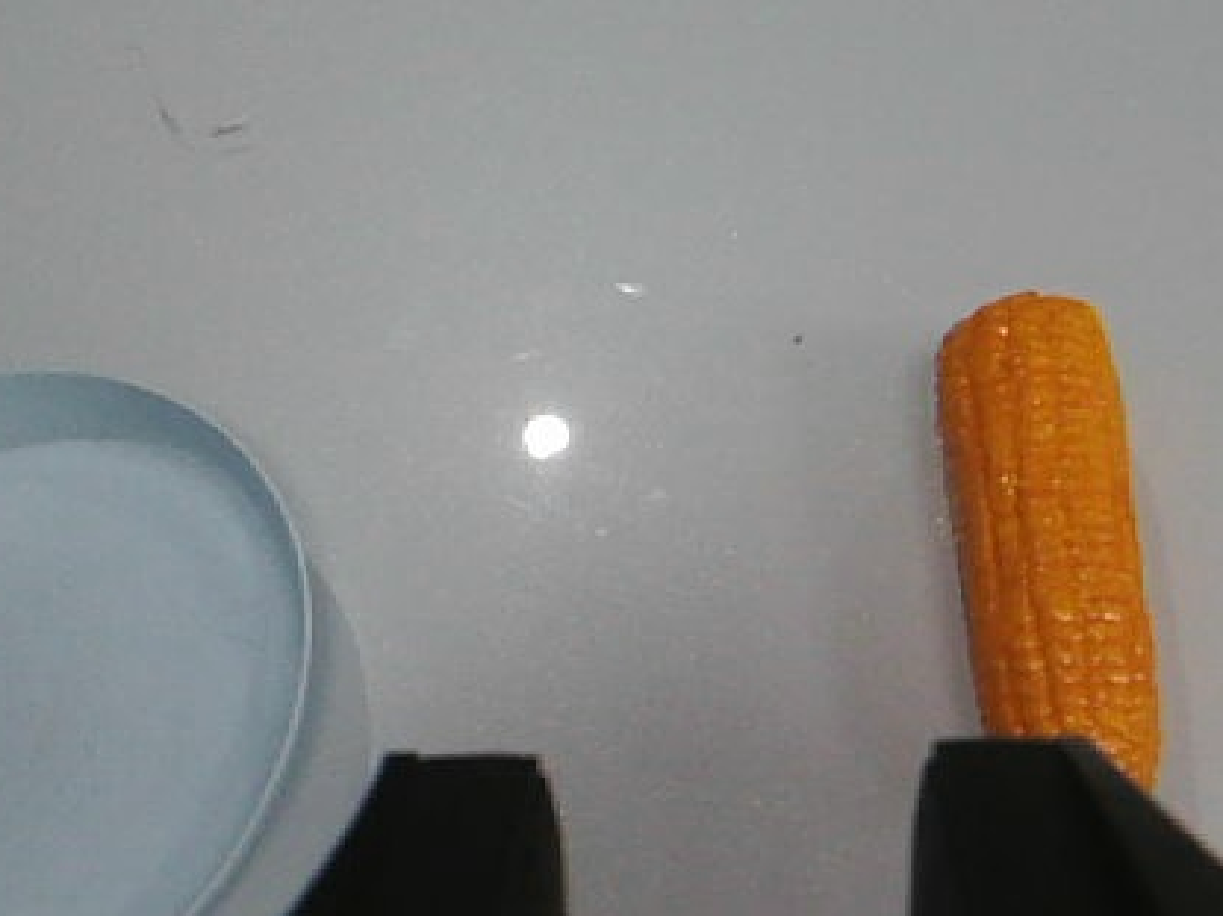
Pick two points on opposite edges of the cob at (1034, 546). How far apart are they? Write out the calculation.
Actual size ≈ 4.0 cm
Edges: (957, 556), (1139, 533)
Size in pixels = √((1139 - 957)² + (556 - 533)²) = 183 px
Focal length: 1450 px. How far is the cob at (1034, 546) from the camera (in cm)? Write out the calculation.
Distance = focal length × actual size / size in pixels = 1450 × 4.0 / 183 = 31.7 cm
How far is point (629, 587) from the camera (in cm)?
37.4
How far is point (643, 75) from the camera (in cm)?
45.7
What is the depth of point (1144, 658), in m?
0.315
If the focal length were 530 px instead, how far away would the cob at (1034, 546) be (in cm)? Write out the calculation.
Distance = focal length × actual size / size in pixels = 530 × 4.0 / 183 = 11.6 cm
